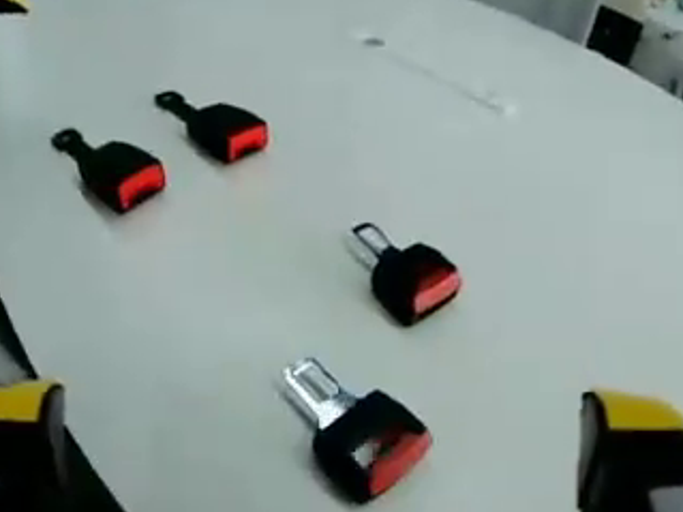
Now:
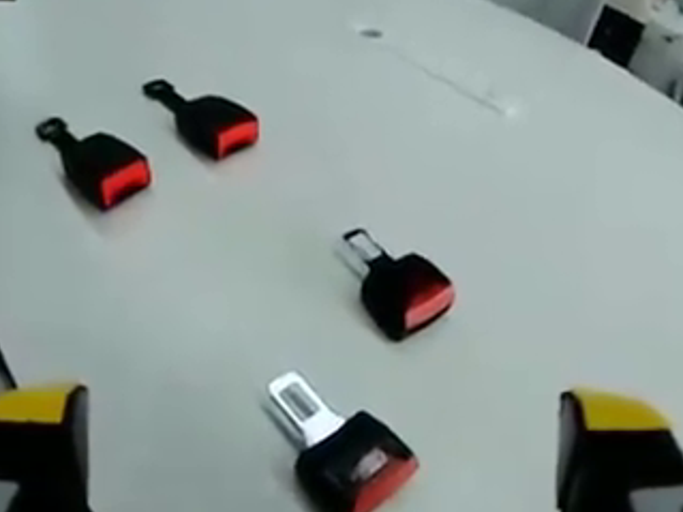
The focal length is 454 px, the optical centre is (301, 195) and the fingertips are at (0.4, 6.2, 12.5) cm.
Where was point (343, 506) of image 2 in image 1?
[360, 484]
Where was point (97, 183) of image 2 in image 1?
[114, 187]
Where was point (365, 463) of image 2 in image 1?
[380, 440]
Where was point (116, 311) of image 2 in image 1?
[136, 306]
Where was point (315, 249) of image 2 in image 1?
[326, 244]
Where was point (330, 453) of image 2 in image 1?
[345, 432]
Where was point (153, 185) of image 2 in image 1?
[167, 188]
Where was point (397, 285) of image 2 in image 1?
[405, 274]
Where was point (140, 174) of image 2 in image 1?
[155, 178]
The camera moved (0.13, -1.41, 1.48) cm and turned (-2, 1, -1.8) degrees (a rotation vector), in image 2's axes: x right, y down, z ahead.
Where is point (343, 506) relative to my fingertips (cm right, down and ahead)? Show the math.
Match in image 1: (360, 484)
Lens distortion: too large to triangulate
Depth by eye ≈ 17.8 cm
Right of the camera ≈ 2.0 cm
Down from the camera ≈ 14.8 cm
From the fingertips = (right, down, depth) - fingertips = (2.0, 14.8, 17.8) - (0.4, 6.2, 12.5) = (1.6, 8.6, 5.3) cm
Between the fingers? no
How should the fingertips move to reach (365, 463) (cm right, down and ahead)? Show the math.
Match in image 1: (380, 440)
Lens distortion: too large to triangulate
Depth by eye ≈ 19.1 cm
Right of the camera ≈ 3.1 cm
Down from the camera ≈ 13.0 cm
From the fingertips = (right, down, depth) - fingertips = (3.1, 13.0, 19.1) - (0.4, 6.2, 12.5) = (2.7, 6.8, 6.6) cm
Between the fingers? no
